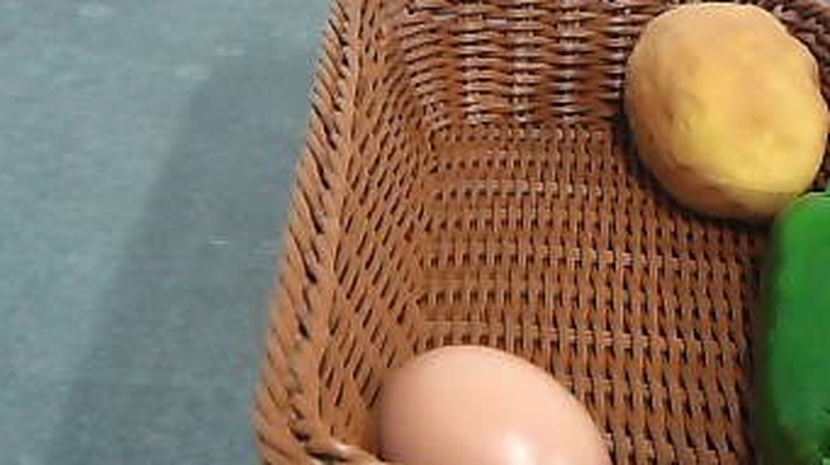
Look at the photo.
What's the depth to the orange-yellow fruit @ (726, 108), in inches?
The orange-yellow fruit @ (726, 108) sits about 13.9 in away.
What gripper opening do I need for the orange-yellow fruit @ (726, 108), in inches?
About 2.7 in.
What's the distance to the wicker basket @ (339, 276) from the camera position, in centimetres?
About 26.2 cm from the camera.
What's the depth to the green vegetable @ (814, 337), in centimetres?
The green vegetable @ (814, 337) sits about 29.1 cm away.
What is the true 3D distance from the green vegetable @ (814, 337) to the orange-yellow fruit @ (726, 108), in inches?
Roughly 3.6 in.
